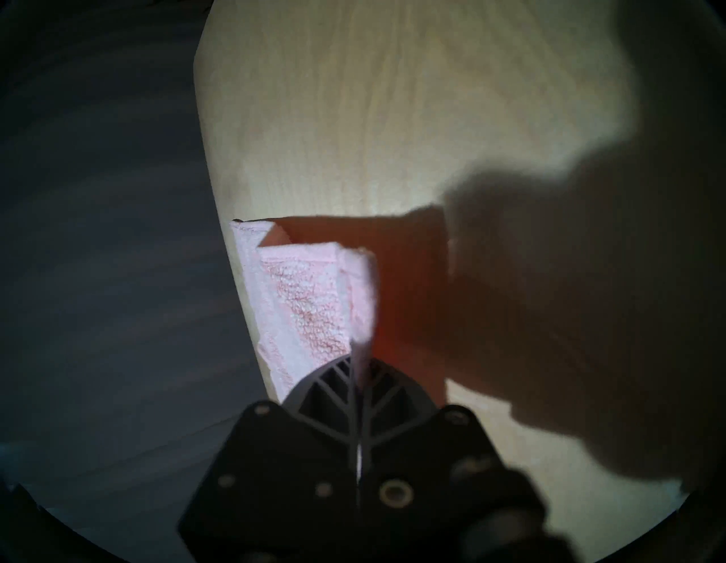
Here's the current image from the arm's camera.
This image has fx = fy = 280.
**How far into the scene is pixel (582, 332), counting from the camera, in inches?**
2.4in

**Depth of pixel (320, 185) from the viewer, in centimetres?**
14.2cm

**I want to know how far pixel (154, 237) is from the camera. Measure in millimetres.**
793mm

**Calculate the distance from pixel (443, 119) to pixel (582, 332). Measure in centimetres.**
6.7cm

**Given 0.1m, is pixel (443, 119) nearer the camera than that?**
yes

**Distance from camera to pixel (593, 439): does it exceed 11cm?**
no

